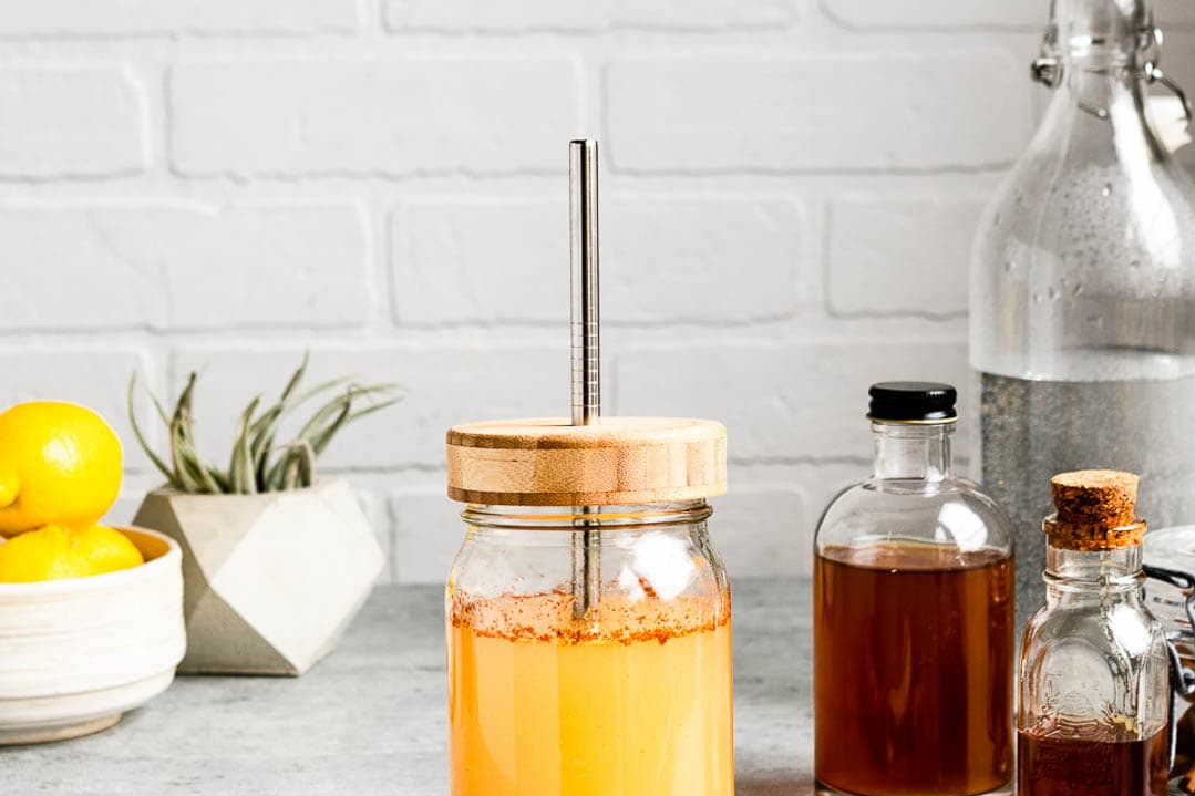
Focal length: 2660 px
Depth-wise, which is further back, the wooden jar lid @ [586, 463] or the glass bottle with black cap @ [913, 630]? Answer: glass bottle with black cap
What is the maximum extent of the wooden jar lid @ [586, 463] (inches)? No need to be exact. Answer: 3
